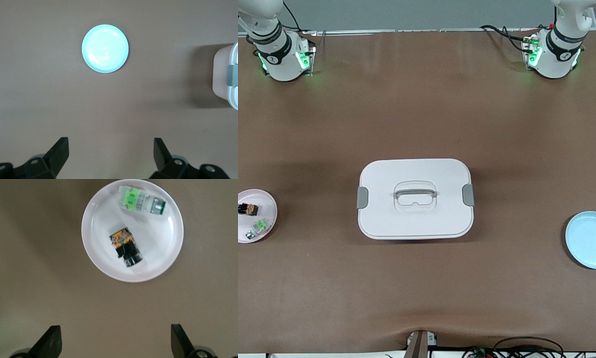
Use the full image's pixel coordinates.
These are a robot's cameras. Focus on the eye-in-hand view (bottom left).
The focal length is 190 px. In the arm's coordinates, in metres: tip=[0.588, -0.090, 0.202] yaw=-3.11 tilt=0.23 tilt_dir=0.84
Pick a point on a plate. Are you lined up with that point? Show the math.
Plate: at (99, 232)
Spot straight below the gripper: (137, 264)
Error right in the image ~ -0.074 m
Error up in the image ~ 0.053 m
Image right, in the arm's axes = (cos(yaw), sin(yaw)) = (cos(-3.11), sin(-3.11)) = (-1.000, -0.032)
Image up, in the arm's axes = (-sin(yaw), cos(yaw)) = (0.032, -1.000)
Move = error right * image right + error up * image up = -0.074 * (-1.000, -0.032) + 0.053 * (0.032, -1.000) = (0.076, -0.051) m
Target = tip + move = (0.588, -0.090) + (0.076, -0.051) = (0.664, -0.141) m
Distance to move = sqrt(0.076**2 + (-0.051)**2) = 0.092 m
Lined up (within 0.02 m)? 0.092 >= 0.02, so no
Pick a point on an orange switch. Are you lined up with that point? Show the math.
Orange switch: at (126, 247)
Spot straight below the gripper: (137, 264)
Error right in the image ~ -0.019 m
Error up in the image ~ 0.033 m
Image right, in the arm's axes = (cos(yaw), sin(yaw)) = (cos(-3.11), sin(-3.11)) = (-1.000, -0.032)
Image up, in the arm's axes = (-sin(yaw), cos(yaw)) = (0.032, -1.000)
Move = error right * image right + error up * image up = -0.019 * (-1.000, -0.032) + 0.033 * (0.032, -1.000) = (0.020, -0.032) m
Target = tip + move = (0.588, -0.090) + (0.020, -0.032) = (0.608, -0.122) m
Distance to move = sqrt(0.020**2 + (-0.032)**2) = 0.038 m
Lined up (within 0.02 m)? 0.038 >= 0.02, so no
